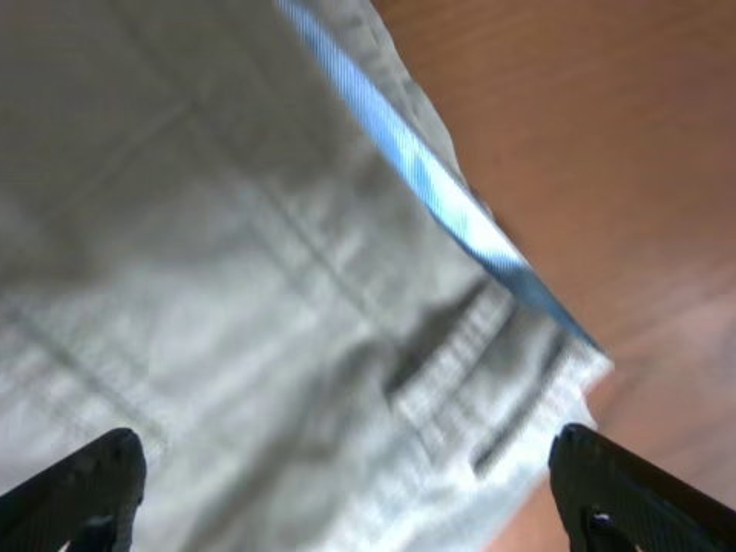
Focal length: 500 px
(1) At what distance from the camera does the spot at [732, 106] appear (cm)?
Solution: 23 cm
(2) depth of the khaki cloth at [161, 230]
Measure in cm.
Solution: 15 cm
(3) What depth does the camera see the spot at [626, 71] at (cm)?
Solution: 21 cm
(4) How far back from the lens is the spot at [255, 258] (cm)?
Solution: 17 cm
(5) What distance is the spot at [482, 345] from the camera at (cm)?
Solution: 20 cm
